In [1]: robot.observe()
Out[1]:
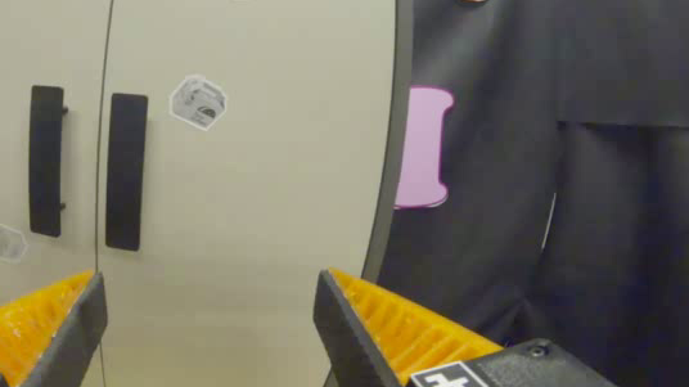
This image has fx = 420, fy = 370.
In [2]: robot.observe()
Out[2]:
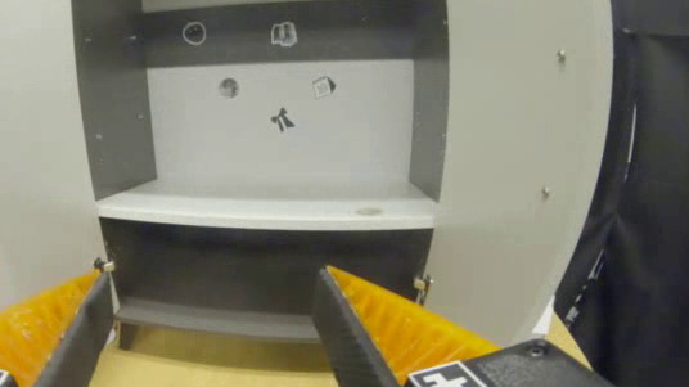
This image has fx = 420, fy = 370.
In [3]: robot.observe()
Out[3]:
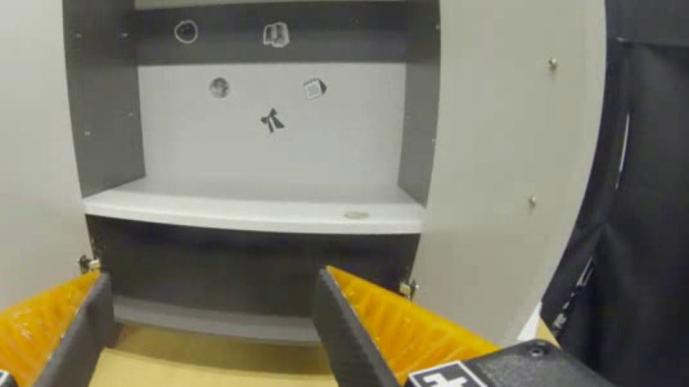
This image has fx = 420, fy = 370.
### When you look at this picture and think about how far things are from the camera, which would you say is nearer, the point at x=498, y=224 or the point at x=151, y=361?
The point at x=498, y=224.

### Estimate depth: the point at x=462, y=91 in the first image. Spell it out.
Nine hundred twenty millimetres.

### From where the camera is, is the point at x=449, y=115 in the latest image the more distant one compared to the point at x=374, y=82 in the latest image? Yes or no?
No.

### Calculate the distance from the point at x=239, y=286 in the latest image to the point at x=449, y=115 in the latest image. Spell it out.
Three hundred sixty-seven millimetres.

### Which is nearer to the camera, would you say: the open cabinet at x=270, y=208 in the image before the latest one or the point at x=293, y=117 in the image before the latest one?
The open cabinet at x=270, y=208 in the image before the latest one.

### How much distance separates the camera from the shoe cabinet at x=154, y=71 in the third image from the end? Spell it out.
Two hundred ninety-five millimetres.

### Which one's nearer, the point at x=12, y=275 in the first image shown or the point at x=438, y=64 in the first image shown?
The point at x=12, y=275 in the first image shown.

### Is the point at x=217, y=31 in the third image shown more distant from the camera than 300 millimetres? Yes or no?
Yes.

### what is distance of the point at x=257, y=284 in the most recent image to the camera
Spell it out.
Five hundred forty millimetres.

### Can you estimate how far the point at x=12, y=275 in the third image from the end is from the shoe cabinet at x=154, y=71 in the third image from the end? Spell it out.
Two hundred eighty-one millimetres.

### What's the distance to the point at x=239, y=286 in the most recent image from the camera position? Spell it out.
Five hundred thirty-one millimetres.

